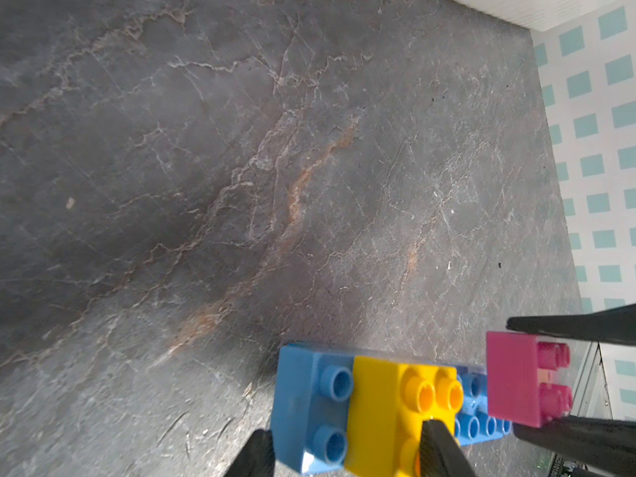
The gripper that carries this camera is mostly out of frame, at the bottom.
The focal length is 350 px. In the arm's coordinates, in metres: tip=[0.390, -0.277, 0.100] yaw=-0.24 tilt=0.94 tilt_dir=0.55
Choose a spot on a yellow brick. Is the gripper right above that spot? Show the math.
Yellow brick: at (405, 394)
Going straight down, the gripper lands at: (333, 446)
Offset right in the image ≈ 0.015 m
Offset up in the image ≈ 0.013 m
Image right, in the arm's axes = (cos(yaw), sin(yaw)) = (cos(-0.24), sin(-0.24)) = (0.971, -0.238)
Image up, in the arm's axes = (-sin(yaw), cos(yaw)) = (0.238, 0.971)
Move = offset right · image right + offset up · image up = 0.015 · (0.971, -0.238) + 0.013 · (0.238, 0.971) = (0.018, 0.009) m
Goal = tip + move = (0.390, -0.277) + (0.018, 0.009) = (0.408, -0.268) m
Length of the move = √(0.018² + 0.009²) = 0.02012 m
Lined up (within 0.02 m)? 0.02012 ≥ 0.02, so no
